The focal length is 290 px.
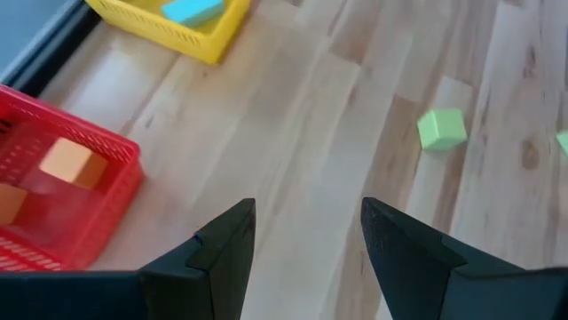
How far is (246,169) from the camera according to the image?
26.6 centimetres

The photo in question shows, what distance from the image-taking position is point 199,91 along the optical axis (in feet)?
0.946

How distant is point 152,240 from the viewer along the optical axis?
0.786 ft

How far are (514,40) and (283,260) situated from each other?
1.241 ft

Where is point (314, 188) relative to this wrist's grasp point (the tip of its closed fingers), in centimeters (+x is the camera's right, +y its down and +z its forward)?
(1.6, 0.5, 15.6)

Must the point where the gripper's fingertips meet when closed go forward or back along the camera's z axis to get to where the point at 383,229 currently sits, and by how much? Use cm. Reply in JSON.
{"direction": "back", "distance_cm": 2.3}

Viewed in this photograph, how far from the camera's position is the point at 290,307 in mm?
232

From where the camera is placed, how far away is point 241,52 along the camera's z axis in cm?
30.7

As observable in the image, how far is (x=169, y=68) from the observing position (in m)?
0.294

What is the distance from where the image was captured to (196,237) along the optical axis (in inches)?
2.86

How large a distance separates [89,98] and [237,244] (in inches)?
11.01

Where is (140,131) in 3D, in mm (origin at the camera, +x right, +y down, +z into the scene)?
(-137, -29, 270)

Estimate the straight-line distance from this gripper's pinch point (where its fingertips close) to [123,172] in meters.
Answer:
0.156

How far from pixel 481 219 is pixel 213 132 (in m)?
0.268

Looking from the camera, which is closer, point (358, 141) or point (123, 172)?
point (123, 172)

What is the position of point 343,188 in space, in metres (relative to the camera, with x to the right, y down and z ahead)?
(0.054, 0.024, 0.269)

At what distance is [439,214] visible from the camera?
269mm

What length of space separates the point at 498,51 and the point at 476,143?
13.3cm

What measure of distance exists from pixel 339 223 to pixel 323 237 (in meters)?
0.019

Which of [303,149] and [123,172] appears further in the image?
[303,149]

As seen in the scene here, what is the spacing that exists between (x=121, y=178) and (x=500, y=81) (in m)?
0.396

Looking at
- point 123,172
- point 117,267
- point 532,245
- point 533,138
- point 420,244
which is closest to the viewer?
point 420,244

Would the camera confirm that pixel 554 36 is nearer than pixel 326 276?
No

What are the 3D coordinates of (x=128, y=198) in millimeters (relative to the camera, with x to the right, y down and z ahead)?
(-132, 30, 240)

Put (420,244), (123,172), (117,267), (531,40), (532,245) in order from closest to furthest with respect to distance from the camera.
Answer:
(420,244), (123,172), (117,267), (532,245), (531,40)

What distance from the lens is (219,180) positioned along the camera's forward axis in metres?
0.261

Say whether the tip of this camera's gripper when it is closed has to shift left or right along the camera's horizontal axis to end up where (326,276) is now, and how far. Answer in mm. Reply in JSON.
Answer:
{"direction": "right", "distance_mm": 24}
